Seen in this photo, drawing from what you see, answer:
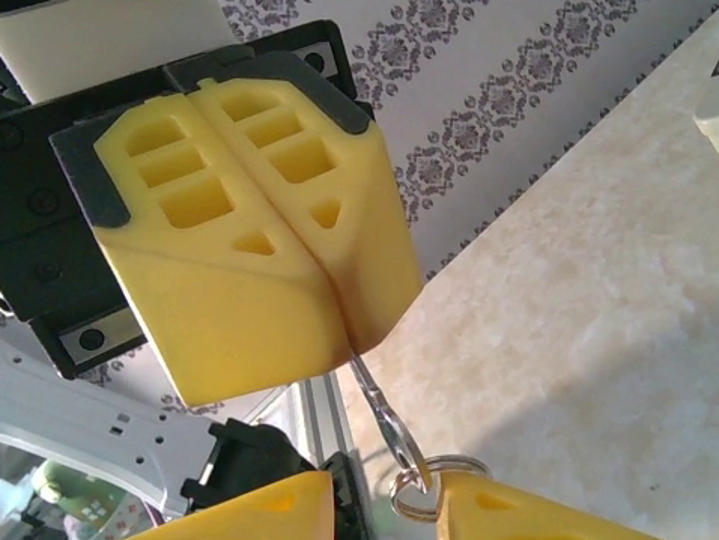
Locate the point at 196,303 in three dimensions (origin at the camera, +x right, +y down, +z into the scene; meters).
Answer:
(-0.024, 0.005, 0.087)

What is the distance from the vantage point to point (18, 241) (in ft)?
0.435

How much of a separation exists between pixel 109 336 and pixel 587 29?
27.54 inches

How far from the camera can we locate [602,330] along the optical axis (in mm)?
451

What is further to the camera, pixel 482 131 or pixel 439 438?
pixel 482 131

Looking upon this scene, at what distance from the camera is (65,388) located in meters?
0.424

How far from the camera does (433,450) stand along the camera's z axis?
50.0cm

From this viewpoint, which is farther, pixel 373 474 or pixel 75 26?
pixel 373 474

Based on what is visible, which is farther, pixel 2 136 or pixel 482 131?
pixel 482 131

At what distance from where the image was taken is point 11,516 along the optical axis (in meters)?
1.165

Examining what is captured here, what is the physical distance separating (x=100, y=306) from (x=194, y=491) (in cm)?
29.8

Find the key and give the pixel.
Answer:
(376, 409)

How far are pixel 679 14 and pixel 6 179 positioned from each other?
0.792 m

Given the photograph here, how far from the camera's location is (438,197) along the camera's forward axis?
0.738 m

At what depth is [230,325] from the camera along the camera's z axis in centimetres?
8.7

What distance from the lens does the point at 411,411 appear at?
55.6 centimetres

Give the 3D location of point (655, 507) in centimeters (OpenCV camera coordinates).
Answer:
(17.1, 13.7, 33.1)

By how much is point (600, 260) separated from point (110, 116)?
46.8cm
